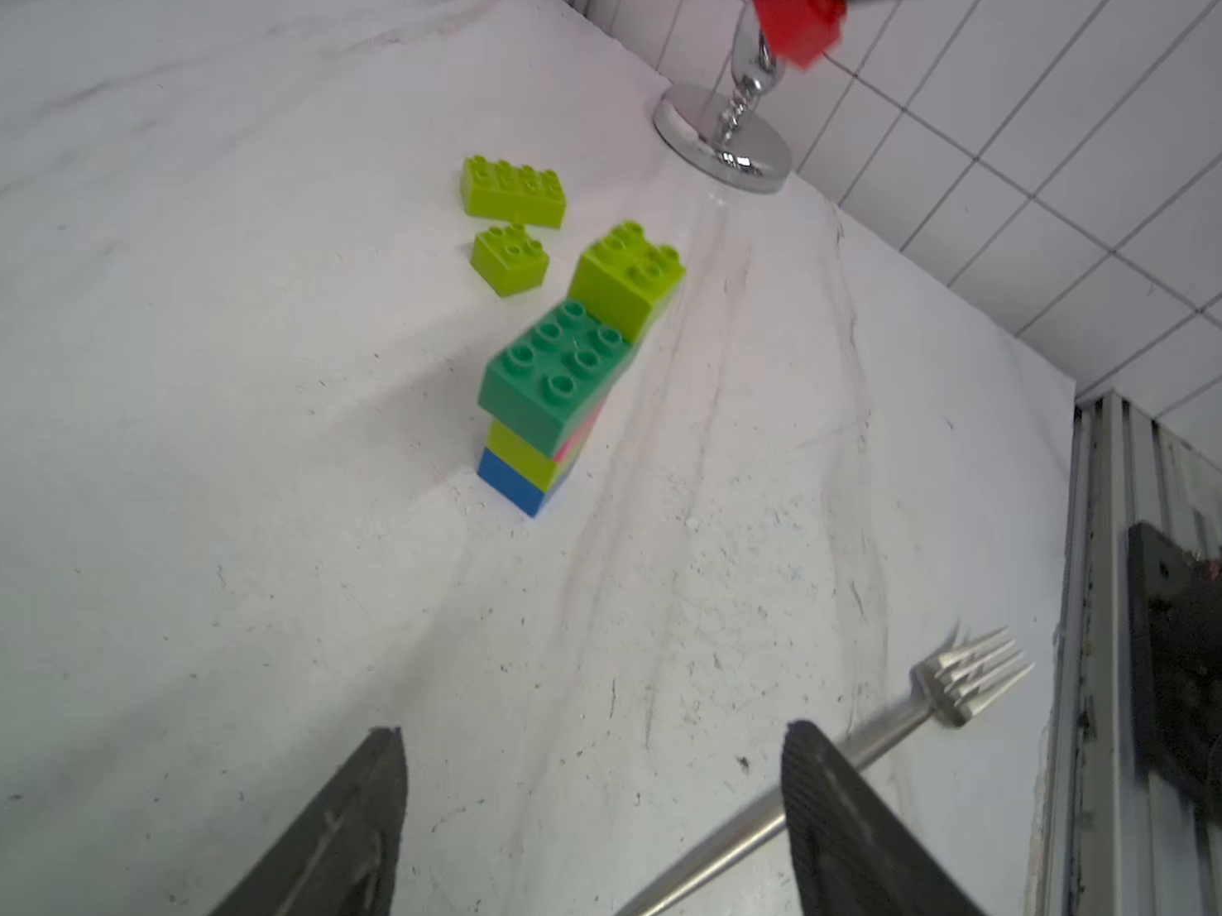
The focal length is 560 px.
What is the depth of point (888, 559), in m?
0.305
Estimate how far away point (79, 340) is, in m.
0.211
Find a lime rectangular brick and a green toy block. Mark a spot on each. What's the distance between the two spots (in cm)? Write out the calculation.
Lime rectangular brick: at (628, 271), depth ≈ 19.8 cm
Green toy block: at (506, 192), depth ≈ 34.9 cm
Offset across the image ≈ 10.8 cm
Depth offset = 34.9 - 19.8 = 15.1 cm
Distance = √(offset across the image² + depth offset²) = √(10.8² + 15.1²) = 18.6 cm
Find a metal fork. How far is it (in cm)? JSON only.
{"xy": [975, 671], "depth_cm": 27.6}
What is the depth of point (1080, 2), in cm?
44.8
